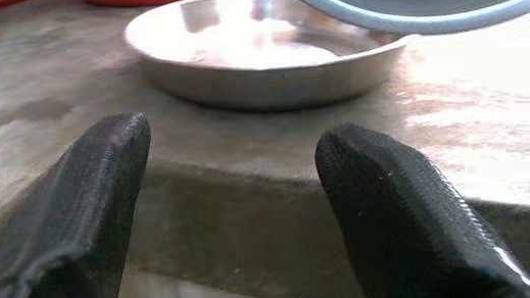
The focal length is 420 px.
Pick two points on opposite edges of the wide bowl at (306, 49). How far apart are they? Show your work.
Physical size ≈ 14.4 cm
Endpoints: (134, 49), (402, 49)
Apparent size = 402 − 134 = 268 px
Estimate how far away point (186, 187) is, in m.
0.19
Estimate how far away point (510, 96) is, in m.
0.22
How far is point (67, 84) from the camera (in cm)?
28.2
